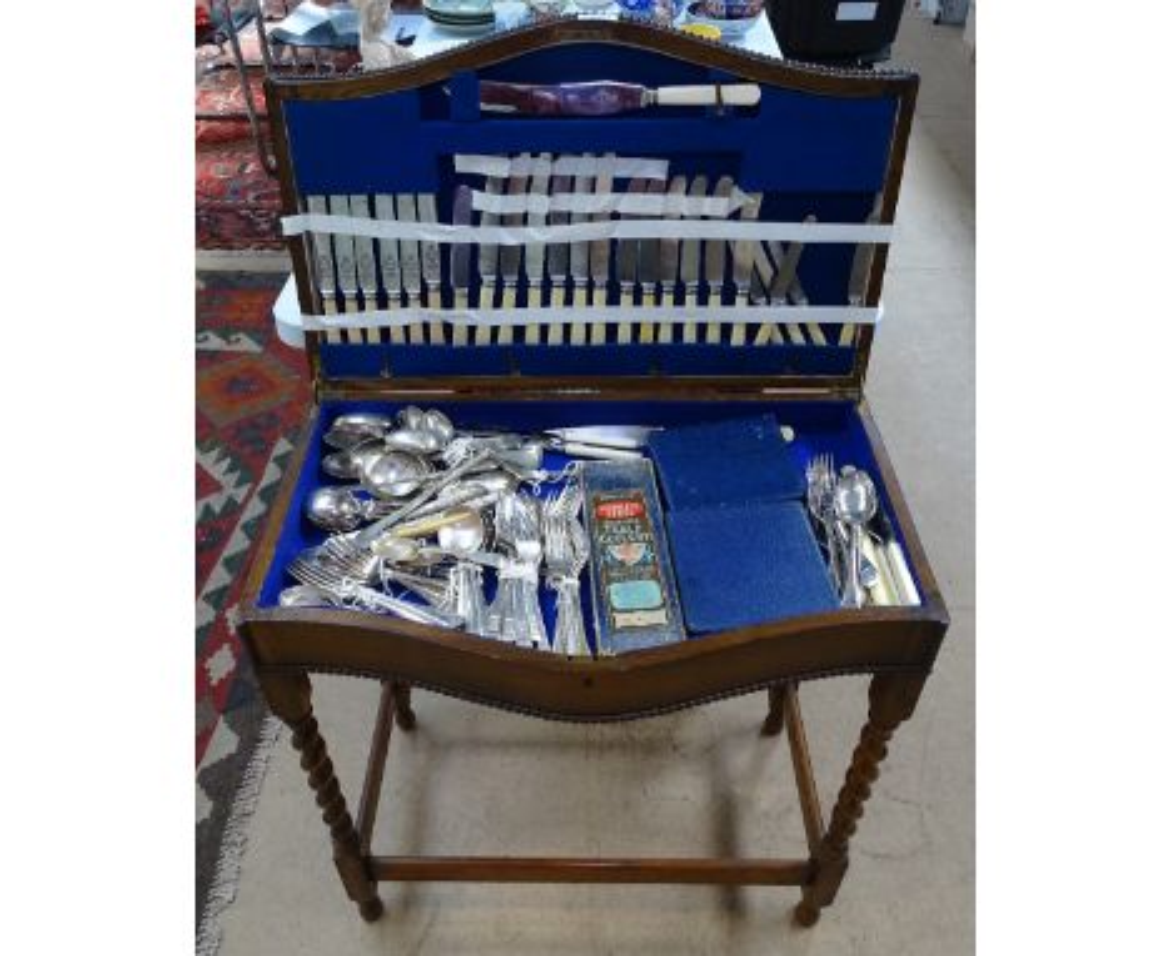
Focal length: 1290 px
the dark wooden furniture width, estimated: 71 cm
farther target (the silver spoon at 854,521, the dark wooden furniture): The silver spoon
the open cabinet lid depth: 152 cm
